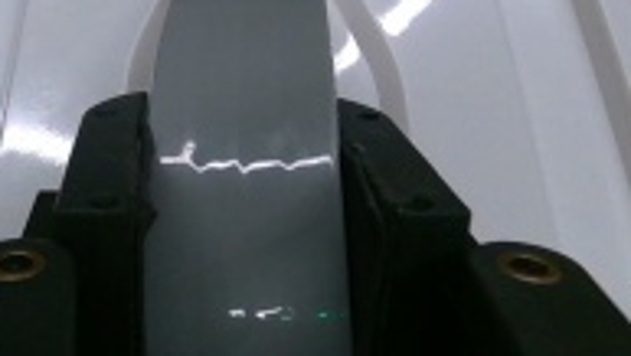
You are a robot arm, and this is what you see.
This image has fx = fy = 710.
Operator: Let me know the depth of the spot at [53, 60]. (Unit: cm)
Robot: 14.2 cm
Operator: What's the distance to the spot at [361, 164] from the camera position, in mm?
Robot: 90 mm
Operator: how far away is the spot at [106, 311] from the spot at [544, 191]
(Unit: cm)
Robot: 9.3 cm
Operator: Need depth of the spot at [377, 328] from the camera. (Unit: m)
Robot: 0.082 m
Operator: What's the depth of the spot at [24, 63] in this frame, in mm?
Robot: 140 mm
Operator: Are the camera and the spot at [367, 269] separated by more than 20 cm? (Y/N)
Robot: N
